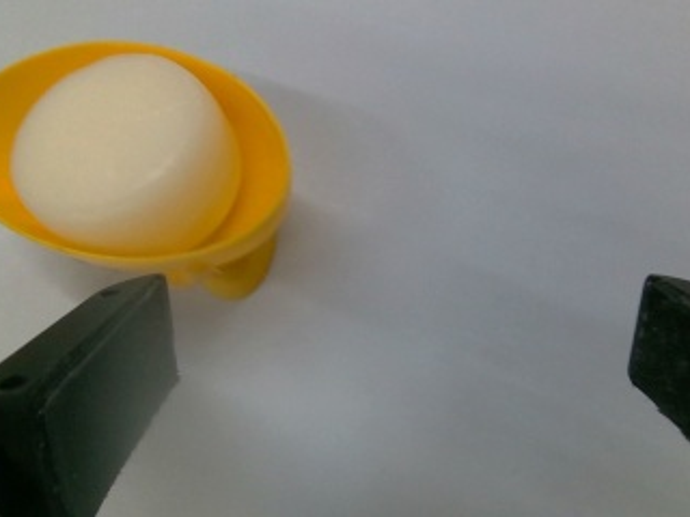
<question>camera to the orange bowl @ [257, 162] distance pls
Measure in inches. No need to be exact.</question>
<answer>6 in</answer>
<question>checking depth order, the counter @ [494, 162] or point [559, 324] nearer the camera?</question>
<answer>point [559, 324]</answer>
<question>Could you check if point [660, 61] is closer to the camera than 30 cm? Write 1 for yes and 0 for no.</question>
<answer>1</answer>
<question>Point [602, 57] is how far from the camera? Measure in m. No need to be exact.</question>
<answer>0.19 m</answer>
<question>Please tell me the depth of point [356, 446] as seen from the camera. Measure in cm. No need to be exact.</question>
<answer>16 cm</answer>
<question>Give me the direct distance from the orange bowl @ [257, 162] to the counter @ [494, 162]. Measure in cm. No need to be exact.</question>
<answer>9 cm</answer>
